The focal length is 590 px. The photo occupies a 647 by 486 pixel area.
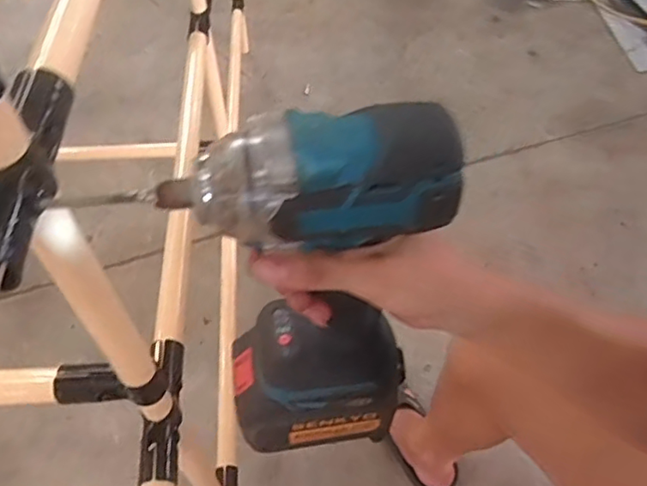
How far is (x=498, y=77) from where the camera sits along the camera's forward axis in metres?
1.551

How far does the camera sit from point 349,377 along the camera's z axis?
14.98 inches

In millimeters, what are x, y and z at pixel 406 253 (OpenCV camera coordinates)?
(45, 6, 319)

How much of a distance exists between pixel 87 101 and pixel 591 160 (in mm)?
1377

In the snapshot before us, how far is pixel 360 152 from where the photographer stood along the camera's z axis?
0.271 metres

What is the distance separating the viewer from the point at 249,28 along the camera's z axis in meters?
1.617

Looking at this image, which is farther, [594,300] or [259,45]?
[259,45]

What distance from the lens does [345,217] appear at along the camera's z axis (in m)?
0.279

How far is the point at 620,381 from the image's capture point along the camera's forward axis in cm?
36.9

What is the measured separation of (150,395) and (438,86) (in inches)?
50.11

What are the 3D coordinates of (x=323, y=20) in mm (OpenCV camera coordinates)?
(1, -679, 1810)

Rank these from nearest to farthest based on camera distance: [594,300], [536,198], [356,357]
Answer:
1. [356,357]
2. [594,300]
3. [536,198]

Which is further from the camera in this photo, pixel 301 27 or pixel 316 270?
pixel 301 27

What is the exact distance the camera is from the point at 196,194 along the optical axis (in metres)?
0.284

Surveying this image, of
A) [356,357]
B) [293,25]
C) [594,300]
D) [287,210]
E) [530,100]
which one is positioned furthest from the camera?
[293,25]

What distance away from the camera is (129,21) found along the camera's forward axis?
5.373 feet

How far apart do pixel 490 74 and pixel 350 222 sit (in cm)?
141.3

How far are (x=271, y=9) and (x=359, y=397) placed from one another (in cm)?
150.8

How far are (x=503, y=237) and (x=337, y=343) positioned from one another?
0.956 meters

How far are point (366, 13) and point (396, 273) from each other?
1.682 meters

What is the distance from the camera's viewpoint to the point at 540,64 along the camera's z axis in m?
1.627

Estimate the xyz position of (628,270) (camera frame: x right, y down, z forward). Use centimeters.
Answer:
(61.2, 5.4, 119.0)
